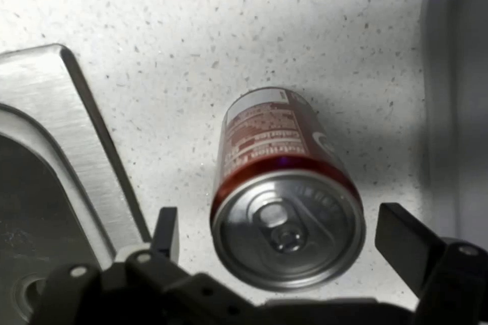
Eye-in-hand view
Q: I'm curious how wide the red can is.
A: Close to 0.047m.
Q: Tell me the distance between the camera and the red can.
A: Maybe 0.128m.
